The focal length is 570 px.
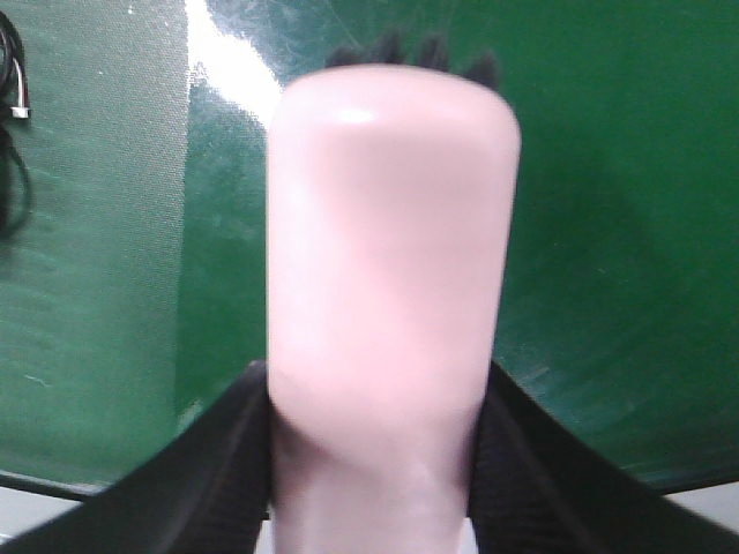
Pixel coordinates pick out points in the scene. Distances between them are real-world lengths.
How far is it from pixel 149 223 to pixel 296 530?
7.49 inches

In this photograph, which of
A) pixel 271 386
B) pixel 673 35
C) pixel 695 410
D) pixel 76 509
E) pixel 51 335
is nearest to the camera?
pixel 76 509

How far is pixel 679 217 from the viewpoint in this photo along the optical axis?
237mm

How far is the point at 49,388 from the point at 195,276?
98mm

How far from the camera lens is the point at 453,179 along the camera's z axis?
8.9 centimetres

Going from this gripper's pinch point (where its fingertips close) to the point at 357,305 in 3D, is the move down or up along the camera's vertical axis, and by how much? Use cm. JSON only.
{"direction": "up", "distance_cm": 2.2}

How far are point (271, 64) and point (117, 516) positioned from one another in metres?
0.200

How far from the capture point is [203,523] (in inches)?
3.17

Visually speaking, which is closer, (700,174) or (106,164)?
(700,174)

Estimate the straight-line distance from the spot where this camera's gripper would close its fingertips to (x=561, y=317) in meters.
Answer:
0.156

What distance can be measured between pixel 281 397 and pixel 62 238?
0.209 m

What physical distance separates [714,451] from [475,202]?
0.234m

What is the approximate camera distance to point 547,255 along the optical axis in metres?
0.246

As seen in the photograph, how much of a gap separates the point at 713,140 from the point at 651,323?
79 mm

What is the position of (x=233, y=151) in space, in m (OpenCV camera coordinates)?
(-0.059, -0.046, 0.250)

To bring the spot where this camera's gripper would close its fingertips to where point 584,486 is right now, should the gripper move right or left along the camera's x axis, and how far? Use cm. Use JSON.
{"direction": "right", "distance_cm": 3.0}

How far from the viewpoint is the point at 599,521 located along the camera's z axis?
0.244 feet

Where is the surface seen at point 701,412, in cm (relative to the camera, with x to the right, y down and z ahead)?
(14.6, 6.9, 25.4)

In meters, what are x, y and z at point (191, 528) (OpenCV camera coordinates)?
(-0.024, 0.037, 0.078)

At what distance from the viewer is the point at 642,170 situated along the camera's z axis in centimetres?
23.5

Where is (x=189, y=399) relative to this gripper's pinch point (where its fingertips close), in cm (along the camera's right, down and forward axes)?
(-8.7, 3.9, 15.7)

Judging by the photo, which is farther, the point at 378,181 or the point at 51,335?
the point at 51,335

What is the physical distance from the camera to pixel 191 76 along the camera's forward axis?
0.806ft

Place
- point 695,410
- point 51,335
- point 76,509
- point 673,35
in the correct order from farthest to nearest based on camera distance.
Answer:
point 51,335, point 695,410, point 673,35, point 76,509

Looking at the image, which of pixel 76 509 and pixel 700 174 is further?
pixel 700 174

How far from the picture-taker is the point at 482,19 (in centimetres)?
23.0

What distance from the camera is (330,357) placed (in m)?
0.096
